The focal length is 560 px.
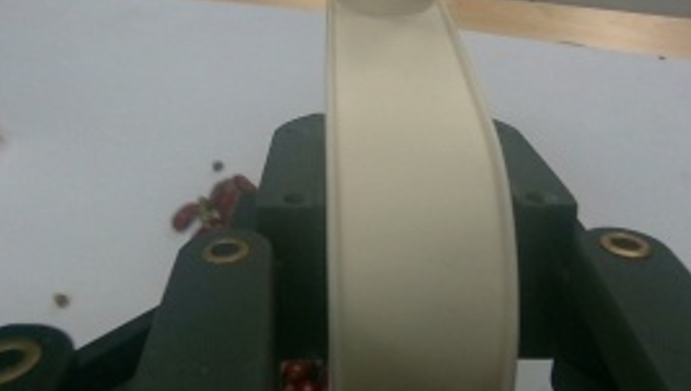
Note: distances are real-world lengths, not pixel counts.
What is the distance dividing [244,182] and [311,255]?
0.179 meters

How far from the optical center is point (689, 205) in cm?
23.2

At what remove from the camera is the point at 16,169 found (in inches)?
10.64

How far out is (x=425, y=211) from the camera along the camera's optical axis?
74 mm

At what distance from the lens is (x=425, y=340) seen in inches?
2.82

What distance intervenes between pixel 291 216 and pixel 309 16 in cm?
32.5

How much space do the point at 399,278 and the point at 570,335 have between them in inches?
1.02

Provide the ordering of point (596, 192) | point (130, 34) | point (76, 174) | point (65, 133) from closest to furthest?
point (596, 192)
point (76, 174)
point (65, 133)
point (130, 34)

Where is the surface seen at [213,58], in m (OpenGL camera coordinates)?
(-0.081, 0.084, -0.341)

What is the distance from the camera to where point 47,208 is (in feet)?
0.816

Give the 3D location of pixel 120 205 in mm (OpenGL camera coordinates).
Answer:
(-98, -4, -248)

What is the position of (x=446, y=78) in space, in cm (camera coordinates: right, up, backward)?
(1.6, 1.8, -8.7)

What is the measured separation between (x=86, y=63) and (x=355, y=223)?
32.6 cm

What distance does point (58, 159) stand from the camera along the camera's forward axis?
27.4cm

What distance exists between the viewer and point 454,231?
0.073 metres

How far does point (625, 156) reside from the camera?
0.257m

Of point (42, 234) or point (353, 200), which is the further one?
point (42, 234)

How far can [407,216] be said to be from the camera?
7.4 centimetres

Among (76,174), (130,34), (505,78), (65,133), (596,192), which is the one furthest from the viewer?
(130,34)

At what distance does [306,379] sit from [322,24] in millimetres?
255

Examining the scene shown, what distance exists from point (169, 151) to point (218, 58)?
0.299ft

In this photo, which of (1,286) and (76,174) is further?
(76,174)

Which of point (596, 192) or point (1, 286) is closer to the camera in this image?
point (1, 286)
